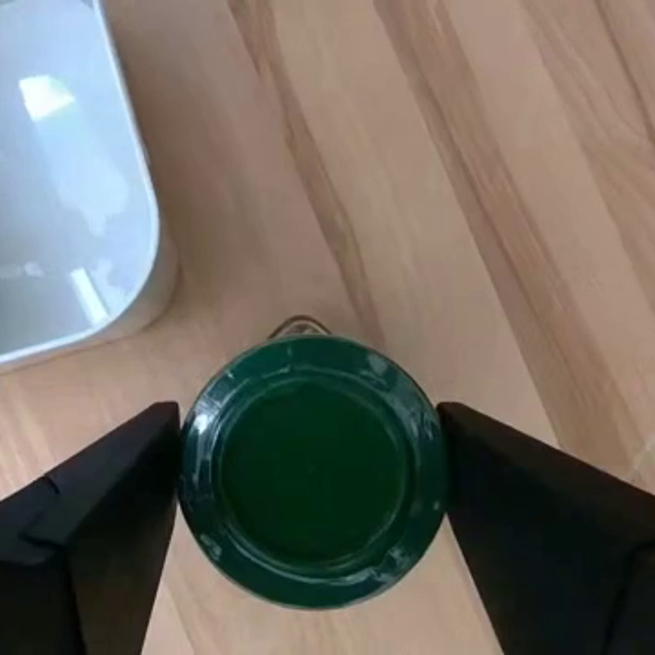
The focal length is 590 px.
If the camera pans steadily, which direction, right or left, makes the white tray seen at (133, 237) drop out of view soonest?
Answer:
right
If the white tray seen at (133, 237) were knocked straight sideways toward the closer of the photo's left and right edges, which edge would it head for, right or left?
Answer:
left
